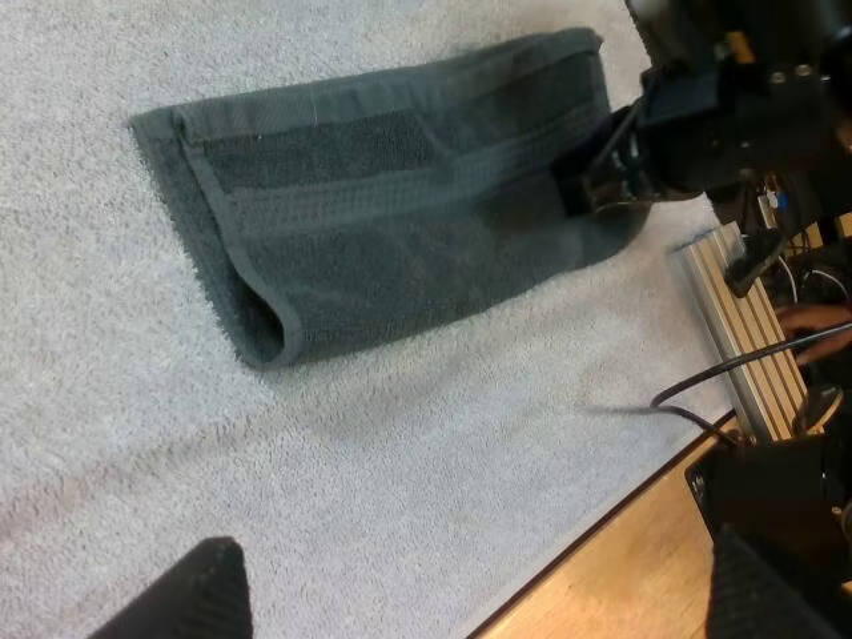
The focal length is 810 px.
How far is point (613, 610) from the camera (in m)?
0.452
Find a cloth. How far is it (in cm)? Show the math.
Pixel: (353, 213)
Opposite edges: (371, 74), (422, 330)
Size in the image = sqrt((422 - 371)^2 + (330 - 74)^2) = 261 px
Real size: about 14.3 cm
Distance = focal length * real size / size in the image = 810 * 14.3 / 261 = 44.4 cm
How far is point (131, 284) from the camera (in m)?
0.334
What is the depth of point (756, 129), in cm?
36.4
